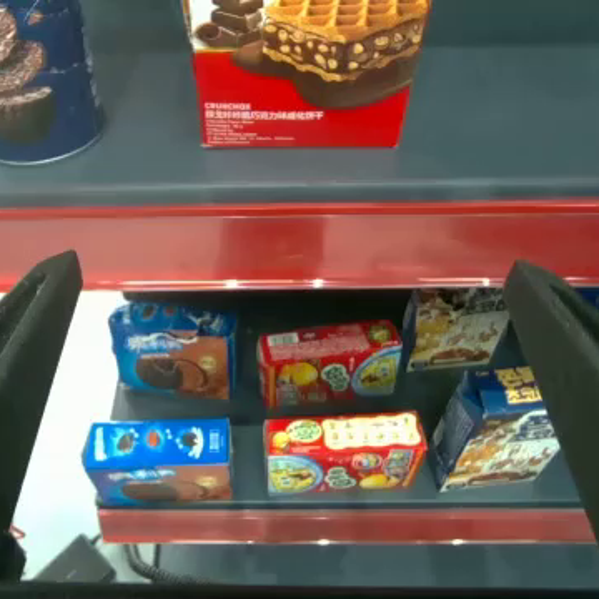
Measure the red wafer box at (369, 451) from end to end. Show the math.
Physical size ≈ 15.3 cm
Endpoints: (267, 458), (427, 448)
Size in the image = √((427 - 267)² + (458 - 448)²) = 160 px
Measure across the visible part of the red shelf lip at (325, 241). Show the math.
Physical size ≈ 4.1 cm
Endpoints: (325, 203), (326, 286)
Size in the image = √((326 - 325)² + (286 - 203)²) = 83 px
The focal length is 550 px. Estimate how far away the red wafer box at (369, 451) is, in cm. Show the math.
Distance from the camera = focal length × physical size / size in the image = 550 × 15.3 / 160 = 52.6 cm
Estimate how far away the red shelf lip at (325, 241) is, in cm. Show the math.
Distance from the camera = focal length × physical size / size in the image = 550 × 4.1 / 83 = 27.2 cm
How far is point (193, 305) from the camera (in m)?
0.627
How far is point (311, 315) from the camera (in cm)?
63.4
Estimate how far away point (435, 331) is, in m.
0.620
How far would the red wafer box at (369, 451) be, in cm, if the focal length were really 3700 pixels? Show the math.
Distance from the camera = focal length × physical size / size in the image = 3700 × 15.3 / 160 = 353.8 cm
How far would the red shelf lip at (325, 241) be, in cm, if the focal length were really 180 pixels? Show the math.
Distance from the camera = focal length × physical size / size in the image = 180 × 4.1 / 83 = 8.9 cm
